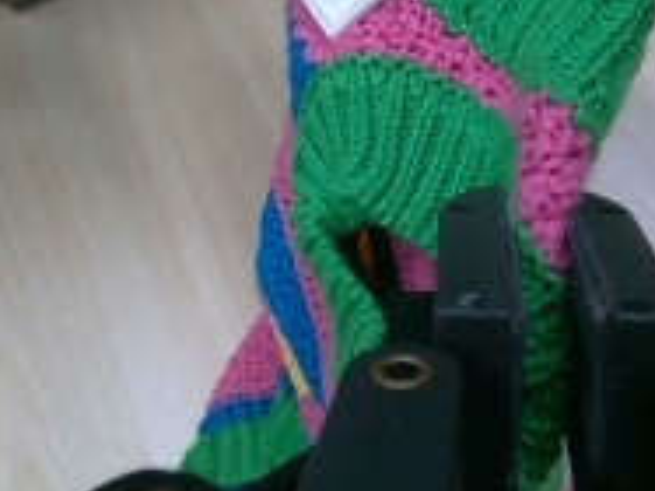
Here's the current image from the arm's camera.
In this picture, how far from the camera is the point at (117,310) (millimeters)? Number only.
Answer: 272
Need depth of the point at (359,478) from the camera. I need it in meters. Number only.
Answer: 0.056
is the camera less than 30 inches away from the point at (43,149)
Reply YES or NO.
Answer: YES.
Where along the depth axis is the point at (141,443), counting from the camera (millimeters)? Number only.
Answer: 246
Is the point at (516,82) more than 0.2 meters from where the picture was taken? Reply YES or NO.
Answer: NO.
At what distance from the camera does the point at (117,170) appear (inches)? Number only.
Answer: 11.9
